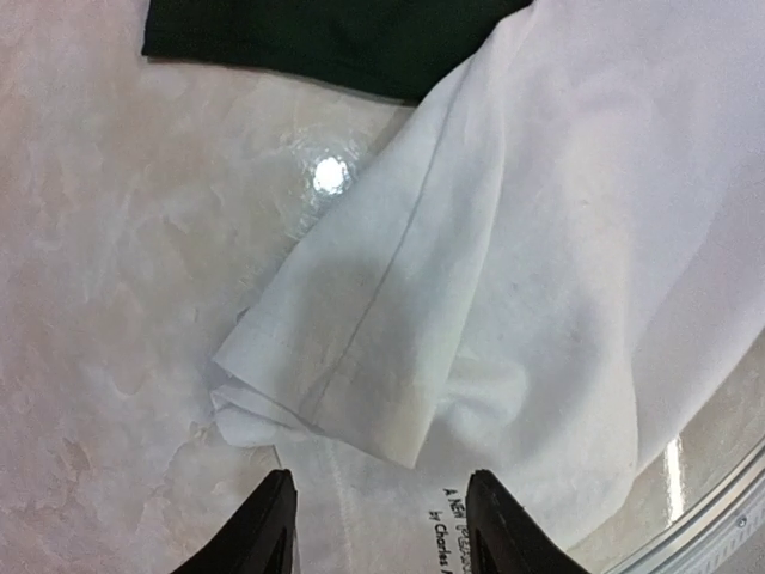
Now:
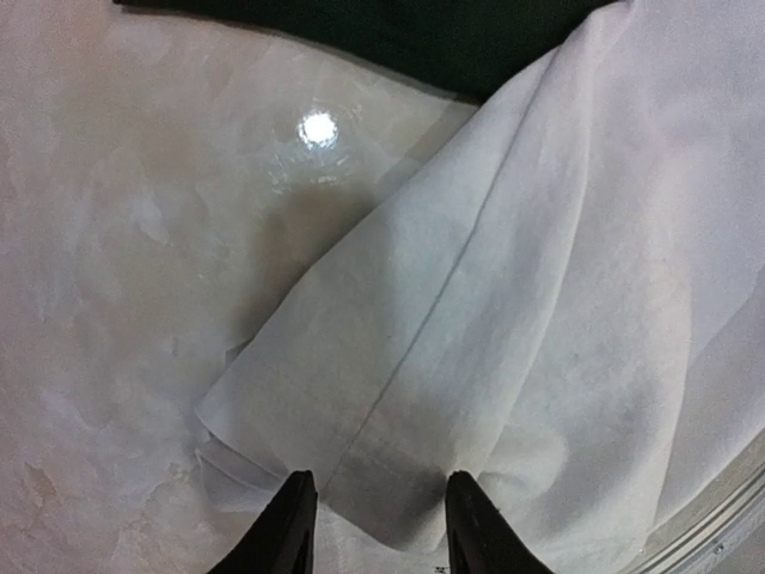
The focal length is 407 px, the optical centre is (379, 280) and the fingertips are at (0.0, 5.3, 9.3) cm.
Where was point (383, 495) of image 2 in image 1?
[362, 410]
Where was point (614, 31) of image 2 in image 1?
[521, 31]
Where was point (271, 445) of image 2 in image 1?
[274, 376]
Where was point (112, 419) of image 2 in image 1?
[143, 384]
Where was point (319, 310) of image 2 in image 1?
[308, 269]
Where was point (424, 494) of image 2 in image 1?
[394, 405]
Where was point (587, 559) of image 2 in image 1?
[575, 497]
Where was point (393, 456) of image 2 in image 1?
[368, 375]
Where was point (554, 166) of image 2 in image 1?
[476, 140]
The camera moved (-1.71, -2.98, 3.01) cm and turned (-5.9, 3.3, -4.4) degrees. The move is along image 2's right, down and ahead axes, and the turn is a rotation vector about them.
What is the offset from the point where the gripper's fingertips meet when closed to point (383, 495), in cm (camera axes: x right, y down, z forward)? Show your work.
Same point in image 1: (362, 410)
Lens distortion: too large to triangulate
Depth ≈ 9.9 cm
Right of the camera ≈ 0.1 cm
Down from the camera ≈ 5.8 cm
From the fingertips = (right, down, depth) − fingertips = (0.1, 5.8, 9.9) − (0.0, 5.3, 9.3) = (0.1, 0.5, 0.6) cm
Between the fingers? yes
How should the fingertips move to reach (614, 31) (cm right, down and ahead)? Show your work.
Same point in image 1: (521, 31)
Lens distortion: too large to triangulate
Depth ≈ 10.6 cm
Right of the camera ≈ 8.1 cm
Down from the camera ≈ -8.6 cm
From the fingertips = (right, down, depth) − fingertips = (8.1, -8.6, 10.6) − (0.0, 5.3, 9.3) = (8.1, -13.9, 1.3) cm
Between the fingers? no
